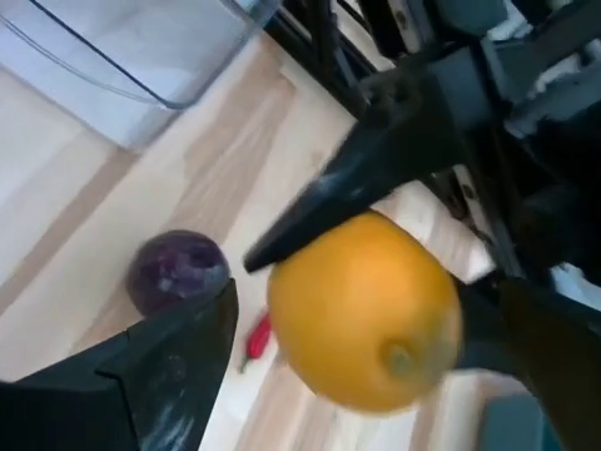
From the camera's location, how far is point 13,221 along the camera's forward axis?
0.271m

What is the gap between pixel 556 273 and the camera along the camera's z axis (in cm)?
13.4

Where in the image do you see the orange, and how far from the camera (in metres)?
(363, 311), 0.102 metres

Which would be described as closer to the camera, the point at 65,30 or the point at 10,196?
the point at 10,196

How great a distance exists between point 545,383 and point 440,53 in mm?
89

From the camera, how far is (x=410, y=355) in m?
0.101

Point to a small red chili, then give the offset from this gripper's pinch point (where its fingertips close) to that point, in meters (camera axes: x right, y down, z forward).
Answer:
(257, 337), offset (-0.053, 0.071, 0.223)

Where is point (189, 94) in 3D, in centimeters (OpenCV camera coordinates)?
(-9.7, -11.6, 37.0)

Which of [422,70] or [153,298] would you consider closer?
[422,70]

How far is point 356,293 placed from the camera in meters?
0.104

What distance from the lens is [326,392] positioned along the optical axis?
0.106 meters

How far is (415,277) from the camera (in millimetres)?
109

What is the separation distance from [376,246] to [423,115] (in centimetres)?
3.8

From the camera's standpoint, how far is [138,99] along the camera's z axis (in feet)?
1.118

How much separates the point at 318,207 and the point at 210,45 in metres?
0.335

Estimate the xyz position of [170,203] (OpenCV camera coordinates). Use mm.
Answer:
(-102, -17, 331)

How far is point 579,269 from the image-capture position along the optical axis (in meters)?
0.132

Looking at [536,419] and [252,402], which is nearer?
[252,402]

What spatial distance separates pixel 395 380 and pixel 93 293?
24.5 cm
